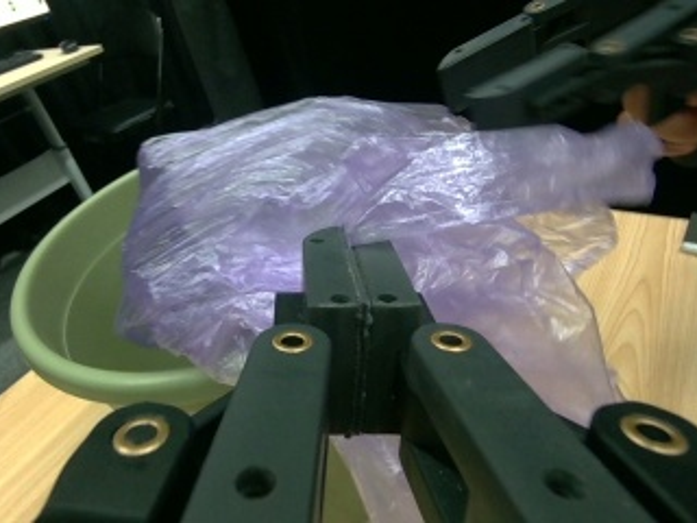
* **front-most of the spot at (515, 90), the spot at (216, 40):** The spot at (515, 90).
* **real distance the spot at (515, 90) to the spot at (650, 334):** 29.6 centimeters.
* **depth diff the spot at (650, 334) - the spot at (430, 388):** 31.1 centimeters.
* **the spot at (299, 83) camera depth:** 142.5 centimeters.
* **foreground pick, the spot at (465, 251) vs the spot at (29, 123):** The spot at (465, 251).
